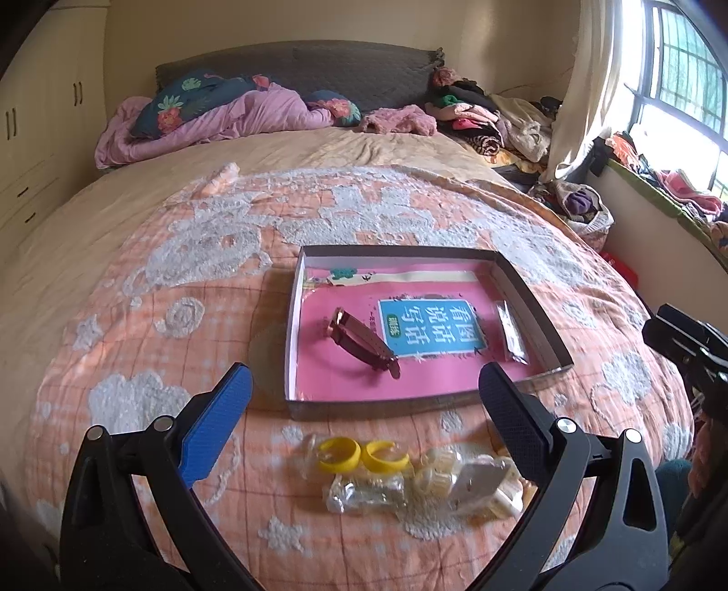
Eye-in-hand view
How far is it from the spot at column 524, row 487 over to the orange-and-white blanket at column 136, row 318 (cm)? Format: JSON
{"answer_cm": 47.6}
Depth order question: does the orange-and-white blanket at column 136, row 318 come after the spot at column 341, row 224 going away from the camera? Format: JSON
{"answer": false}
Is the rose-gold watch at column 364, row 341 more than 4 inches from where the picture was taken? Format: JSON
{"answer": true}
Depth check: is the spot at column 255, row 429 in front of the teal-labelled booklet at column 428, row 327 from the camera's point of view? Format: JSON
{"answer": true}
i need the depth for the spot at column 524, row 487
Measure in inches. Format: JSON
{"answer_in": 6.9}
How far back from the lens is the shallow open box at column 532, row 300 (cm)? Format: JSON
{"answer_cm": 32.7}
